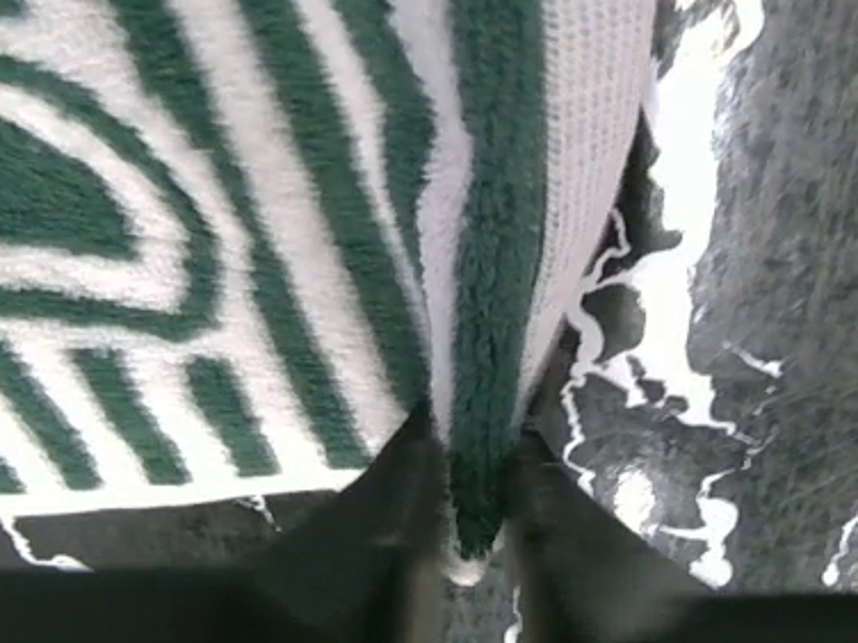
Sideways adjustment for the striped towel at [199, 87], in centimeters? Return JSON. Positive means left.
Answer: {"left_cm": 3.7}
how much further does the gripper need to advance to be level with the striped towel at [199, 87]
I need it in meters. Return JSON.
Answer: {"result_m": 0.016}
